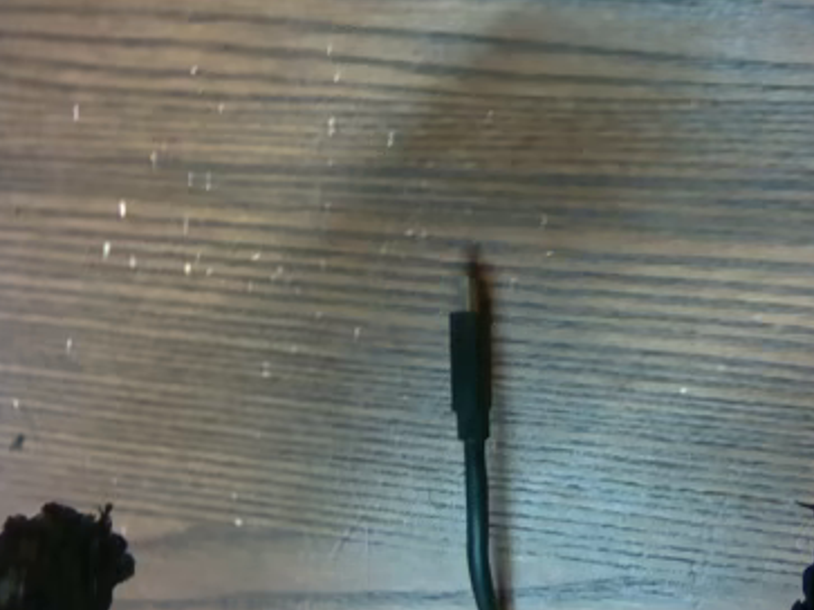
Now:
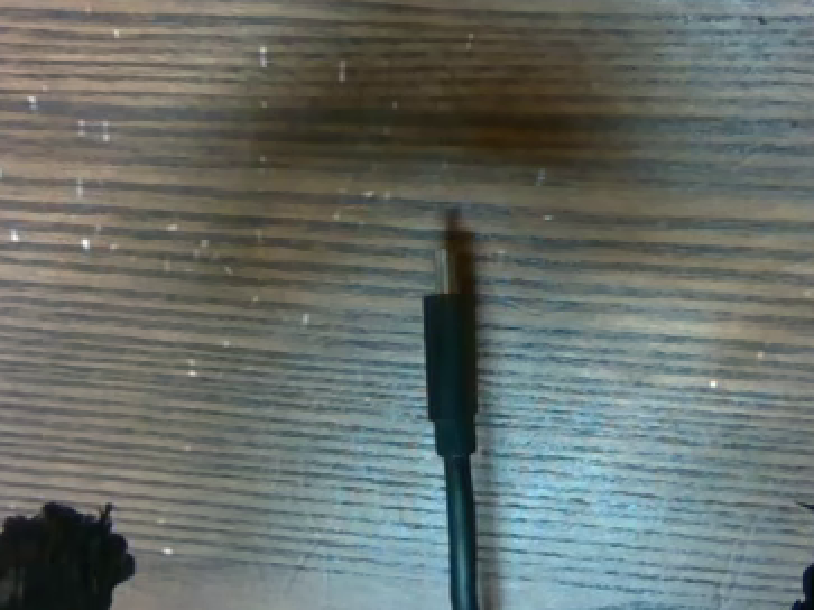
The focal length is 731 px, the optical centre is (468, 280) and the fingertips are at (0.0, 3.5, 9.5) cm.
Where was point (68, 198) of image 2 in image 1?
[176, 233]
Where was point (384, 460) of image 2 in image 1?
[417, 449]
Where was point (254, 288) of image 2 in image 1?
[318, 306]
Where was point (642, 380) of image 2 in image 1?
[625, 386]
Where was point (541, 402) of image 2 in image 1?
[544, 403]
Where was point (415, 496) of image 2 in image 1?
[442, 480]
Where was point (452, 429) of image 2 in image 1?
[469, 421]
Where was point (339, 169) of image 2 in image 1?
[387, 213]
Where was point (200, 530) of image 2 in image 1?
[265, 505]
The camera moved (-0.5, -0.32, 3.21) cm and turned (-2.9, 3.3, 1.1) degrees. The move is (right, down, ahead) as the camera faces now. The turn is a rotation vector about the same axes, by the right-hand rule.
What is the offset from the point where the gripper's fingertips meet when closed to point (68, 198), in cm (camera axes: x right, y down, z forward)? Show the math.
Same point in image 1: (176, 233)
Lens distortion: small
Without the rotation = (176, 233) rotated by (2.9, -3.3, -1.1) degrees = (123, 200)
Parallax in x = 123 − 68 = 55 px
Pixels from centre = 123 − 468 = -345 px
Depth = (focal length × move right − pixels from centre × move ahead) / parallax = (731 × (-0.5) − (-345) × 3.21) / 55 = (-365.5 − (-1107.45)) / 55 = 741.95 / 55 = 13.5 cm
Right of the camera = (x − centre x) × depth / focal length = (68 − 468) × 13.5 / 731 = -7.4 cm
Down from the camera = (y − centre y) × depth / focal length = (198 − 280) × 13.5 / 731 = -1.5 cm
From the fingertips = (right, down, depth) − fingertips = (-7.4, -1.5, 13.5) − (0.0, 3.5, 9.5) = (-7.4, -5.0, 4.0) cm
Between the fingers? no
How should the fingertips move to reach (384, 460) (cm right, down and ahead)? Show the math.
Same point in image 1: (417, 449)
Lens distortion: small
Without the rotation = (417, 449) rotated by (2.9, -3.3, -1.1) degrees = (378, 413)
Parallax in y = 413 − 460 = -47 px
Pixels from centre = 413 − 280 = 133 px
Depth = (focal length × move down − pixels from centre × move ahead) / parallax = (731 × (-0.32) − 133 × 3.21) / (-47) = (-233.92 − 426.93) / (-47) = -660.85 / (-47) = 14.1 cm
Right of the camera = (x − centre x) × depth / focal length = (384 − 468) × 14.1 / 731 = -1.6 cm
Down from the camera = (y − centre y) × depth / focal length = (460 − 280) × 14.1 / 731 = 3.5 cm
From the fingertips = (right, down, depth) − fingertips = (-1.6, 3.5, 14.1) − (0.0, 3.5, 9.5) = (-1.6, 0.0, 4.6) cm
Between the fingers? no
